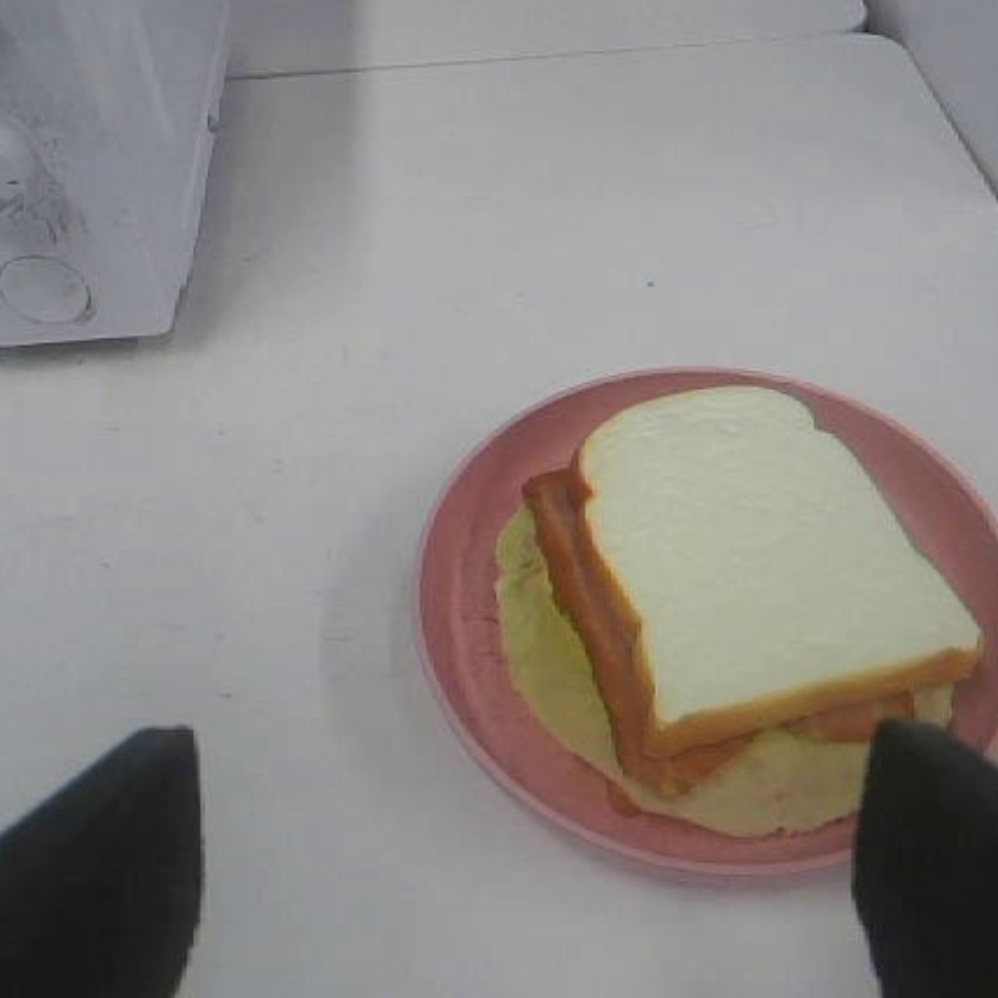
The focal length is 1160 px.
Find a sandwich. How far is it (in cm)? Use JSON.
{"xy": [733, 591], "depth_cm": 37.2}
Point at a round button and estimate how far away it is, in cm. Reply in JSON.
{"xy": [45, 287], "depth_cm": 49.0}
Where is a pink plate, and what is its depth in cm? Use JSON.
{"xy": [945, 521], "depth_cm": 42.3}
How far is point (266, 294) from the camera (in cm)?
55.7
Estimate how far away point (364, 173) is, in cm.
62.2
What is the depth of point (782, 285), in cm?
55.0
